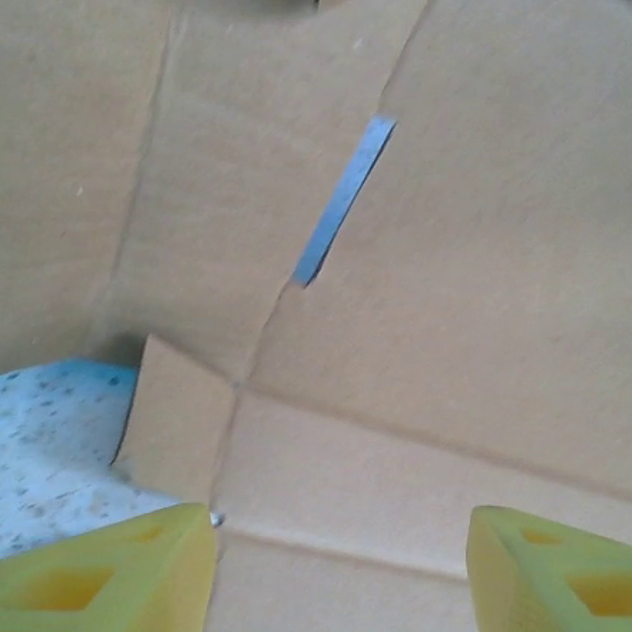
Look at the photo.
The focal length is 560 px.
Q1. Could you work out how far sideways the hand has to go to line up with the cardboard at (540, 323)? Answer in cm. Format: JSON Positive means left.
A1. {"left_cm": -7.2}

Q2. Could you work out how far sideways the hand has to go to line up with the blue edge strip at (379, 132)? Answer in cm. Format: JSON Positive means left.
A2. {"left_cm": -1.0}

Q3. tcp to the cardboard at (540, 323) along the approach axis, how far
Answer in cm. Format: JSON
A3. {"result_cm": 11.5}

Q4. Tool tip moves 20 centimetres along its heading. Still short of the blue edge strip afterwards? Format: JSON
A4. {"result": false}

